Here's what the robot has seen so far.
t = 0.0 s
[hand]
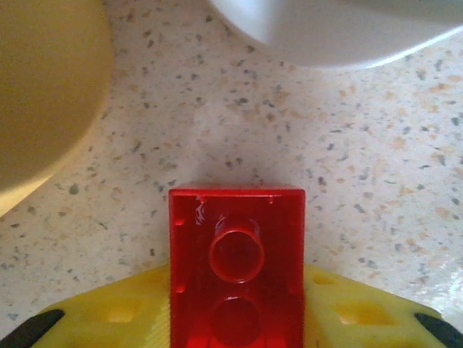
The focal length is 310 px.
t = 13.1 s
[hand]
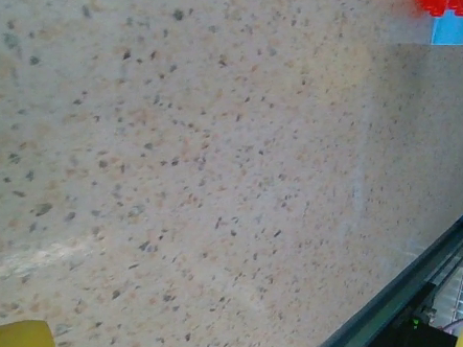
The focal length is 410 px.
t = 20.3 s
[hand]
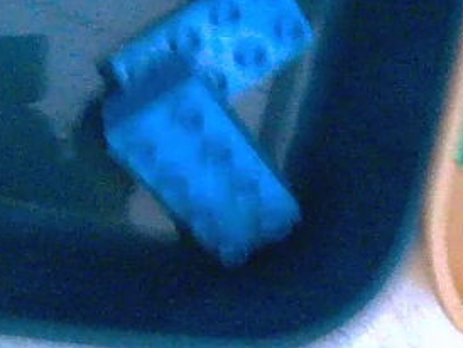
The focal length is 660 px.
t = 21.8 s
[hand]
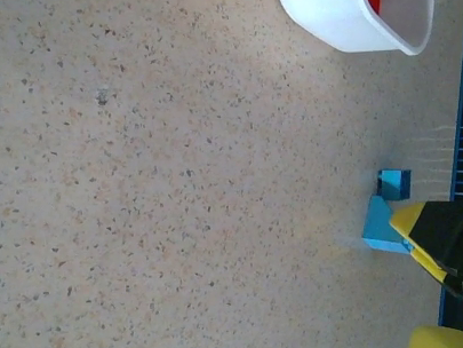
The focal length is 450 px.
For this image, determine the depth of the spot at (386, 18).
about 40.5 centimeters
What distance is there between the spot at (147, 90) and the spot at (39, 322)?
about 12.7 centimeters
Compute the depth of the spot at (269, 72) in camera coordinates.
about 32.5 centimeters
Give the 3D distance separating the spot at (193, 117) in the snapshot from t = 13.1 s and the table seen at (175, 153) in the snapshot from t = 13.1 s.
about 1.4 centimeters
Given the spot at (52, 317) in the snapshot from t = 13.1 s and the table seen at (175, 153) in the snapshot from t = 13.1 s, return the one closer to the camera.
the spot at (52, 317) in the snapshot from t = 13.1 s
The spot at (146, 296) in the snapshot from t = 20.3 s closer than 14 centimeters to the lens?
nope
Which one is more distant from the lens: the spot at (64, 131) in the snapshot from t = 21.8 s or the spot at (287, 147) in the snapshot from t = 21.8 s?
the spot at (287, 147) in the snapshot from t = 21.8 s
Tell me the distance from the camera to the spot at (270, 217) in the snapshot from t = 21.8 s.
about 33.2 centimeters
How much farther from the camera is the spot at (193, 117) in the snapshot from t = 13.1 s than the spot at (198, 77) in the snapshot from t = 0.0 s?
5.0 centimeters
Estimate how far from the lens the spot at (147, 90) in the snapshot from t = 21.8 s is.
about 23.5 centimeters
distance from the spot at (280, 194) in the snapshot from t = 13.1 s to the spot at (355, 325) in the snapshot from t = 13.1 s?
about 19.6 centimeters
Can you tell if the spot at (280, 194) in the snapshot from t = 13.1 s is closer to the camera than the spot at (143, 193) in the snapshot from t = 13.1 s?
nope
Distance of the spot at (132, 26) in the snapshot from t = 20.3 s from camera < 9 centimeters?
nope
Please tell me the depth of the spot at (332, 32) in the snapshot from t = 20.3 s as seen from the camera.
about 23.8 centimeters
